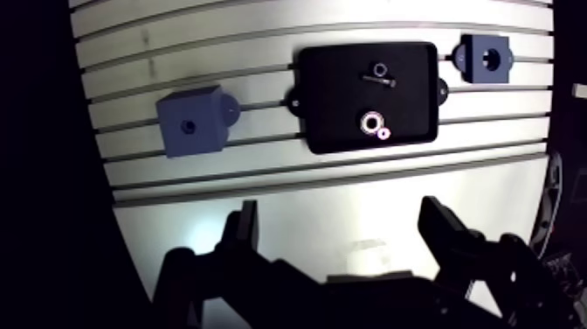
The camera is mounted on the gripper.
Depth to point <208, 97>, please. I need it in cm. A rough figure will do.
~39 cm
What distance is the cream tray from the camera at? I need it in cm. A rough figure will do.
not in frame
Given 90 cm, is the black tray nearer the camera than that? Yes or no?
yes
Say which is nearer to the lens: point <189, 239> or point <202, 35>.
point <202, 35>
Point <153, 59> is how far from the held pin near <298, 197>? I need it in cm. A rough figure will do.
not in this picture
